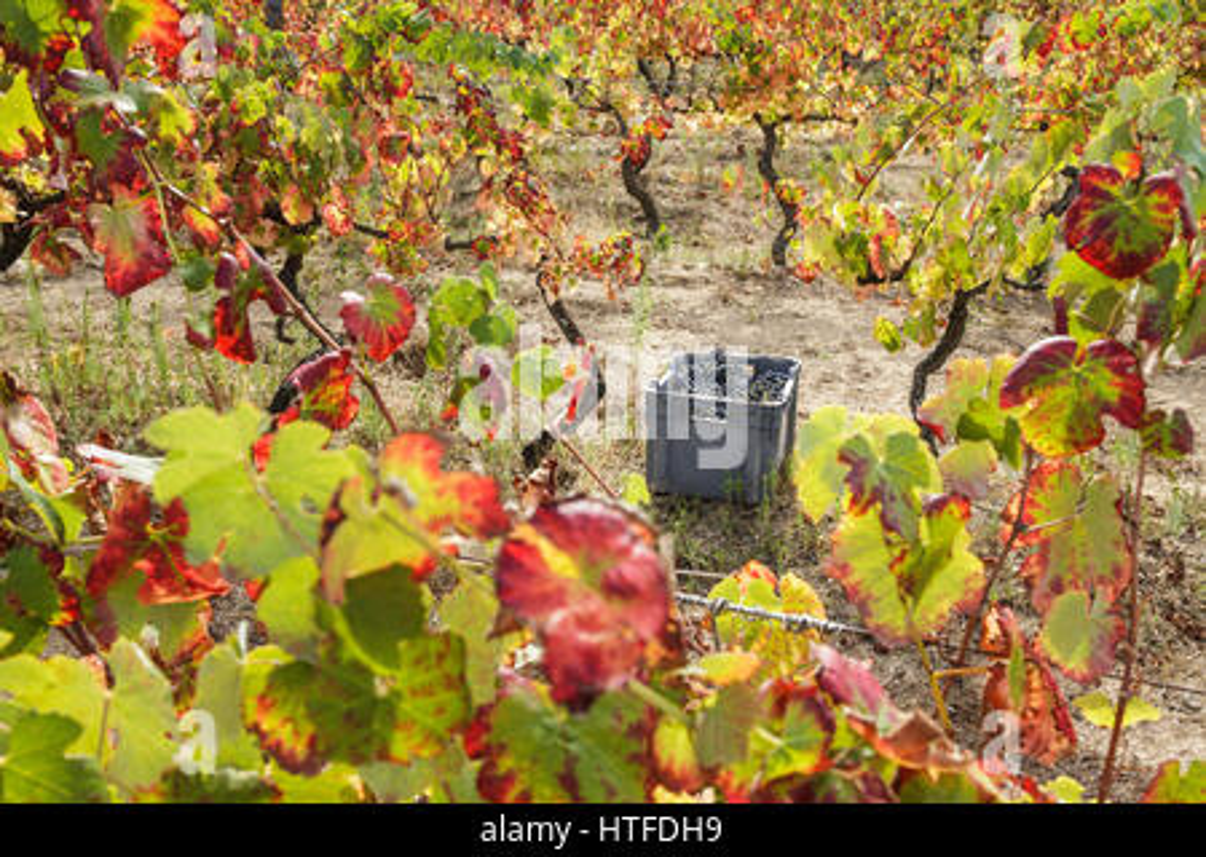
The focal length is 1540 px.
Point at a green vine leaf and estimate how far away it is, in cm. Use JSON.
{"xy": [566, 751], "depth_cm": 95.0}
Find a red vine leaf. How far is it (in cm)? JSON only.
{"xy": [585, 593], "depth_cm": 85.2}
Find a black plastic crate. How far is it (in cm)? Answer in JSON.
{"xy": [722, 424], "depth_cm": 429.8}
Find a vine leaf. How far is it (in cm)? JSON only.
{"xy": [357, 705], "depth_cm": 94.0}
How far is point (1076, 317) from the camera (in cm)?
138.7
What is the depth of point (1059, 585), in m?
1.451
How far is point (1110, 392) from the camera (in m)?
1.291
